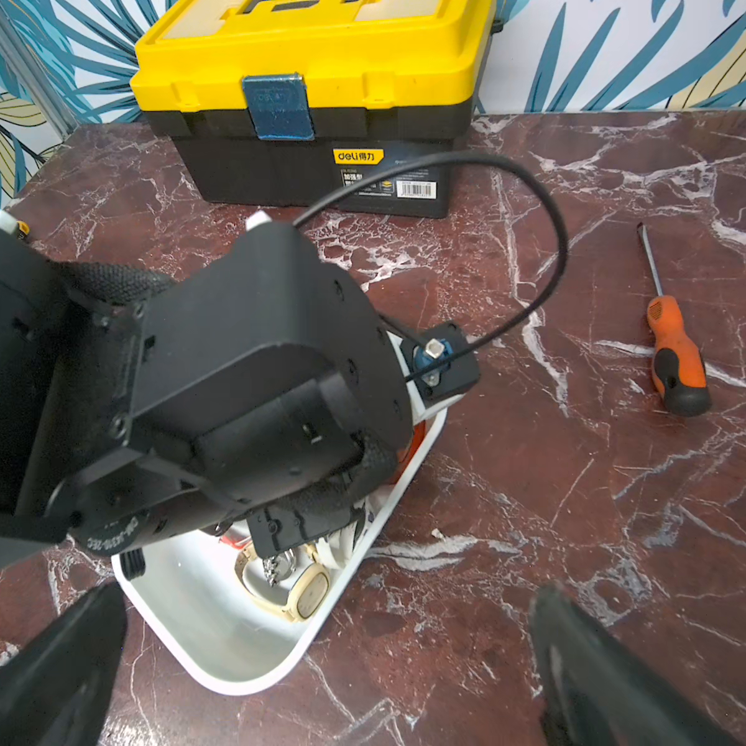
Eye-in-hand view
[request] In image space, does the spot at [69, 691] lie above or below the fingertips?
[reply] below
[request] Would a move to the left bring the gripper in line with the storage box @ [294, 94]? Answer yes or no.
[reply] yes
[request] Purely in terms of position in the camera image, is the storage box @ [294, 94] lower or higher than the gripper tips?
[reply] higher
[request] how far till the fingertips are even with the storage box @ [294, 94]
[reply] 15.5 inches
